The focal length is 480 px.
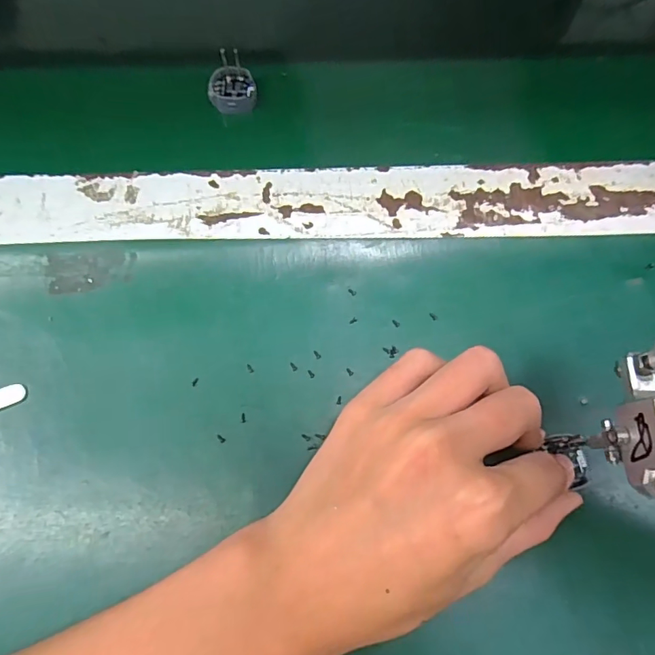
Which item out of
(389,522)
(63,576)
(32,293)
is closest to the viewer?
(389,522)

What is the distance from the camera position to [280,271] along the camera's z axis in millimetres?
253

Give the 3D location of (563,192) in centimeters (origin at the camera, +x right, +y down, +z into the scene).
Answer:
(13.6, -7.7, 27.6)

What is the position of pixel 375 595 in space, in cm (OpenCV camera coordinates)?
(1.6, 8.9, 16.0)

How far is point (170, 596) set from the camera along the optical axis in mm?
176

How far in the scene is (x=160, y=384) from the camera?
23.8 cm

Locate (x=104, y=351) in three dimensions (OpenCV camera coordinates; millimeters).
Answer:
(-111, 12, 240)

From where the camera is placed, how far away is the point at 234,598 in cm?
17.3

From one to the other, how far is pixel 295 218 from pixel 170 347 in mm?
97

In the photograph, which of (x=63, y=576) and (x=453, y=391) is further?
(x=63, y=576)

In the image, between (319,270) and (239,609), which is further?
(319,270)

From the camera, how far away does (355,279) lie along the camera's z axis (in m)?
0.254

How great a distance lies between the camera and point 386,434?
170 mm

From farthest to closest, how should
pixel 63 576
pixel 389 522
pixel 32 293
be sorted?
pixel 32 293, pixel 63 576, pixel 389 522

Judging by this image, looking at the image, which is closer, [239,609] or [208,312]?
[239,609]

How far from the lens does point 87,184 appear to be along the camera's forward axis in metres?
0.275

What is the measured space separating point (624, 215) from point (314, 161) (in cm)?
18.4

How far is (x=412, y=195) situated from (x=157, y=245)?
14.3 cm

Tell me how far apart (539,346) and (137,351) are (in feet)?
0.675

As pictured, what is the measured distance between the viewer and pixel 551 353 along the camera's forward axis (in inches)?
9.79

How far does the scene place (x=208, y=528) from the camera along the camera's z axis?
0.712ft

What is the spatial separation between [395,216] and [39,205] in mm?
200
